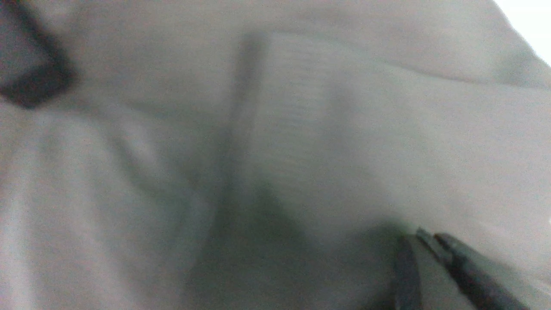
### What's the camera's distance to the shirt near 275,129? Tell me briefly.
Measured from the camera, the shirt near 275,129 is 16.4 cm away.

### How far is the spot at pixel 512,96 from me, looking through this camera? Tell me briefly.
The distance between the lens and the spot at pixel 512,96 is 16.9 cm.

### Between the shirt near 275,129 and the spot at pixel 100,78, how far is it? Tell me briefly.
Straight-line distance, the spot at pixel 100,78 to the shirt near 275,129: 7.4 cm.

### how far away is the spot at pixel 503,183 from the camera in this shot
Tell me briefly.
The distance from the camera to the spot at pixel 503,183 is 16.6 cm.

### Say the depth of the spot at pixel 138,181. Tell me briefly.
From where the picture was taken, the spot at pixel 138,181 is about 15.9 cm away.

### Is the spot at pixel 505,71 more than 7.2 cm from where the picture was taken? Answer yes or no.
Yes

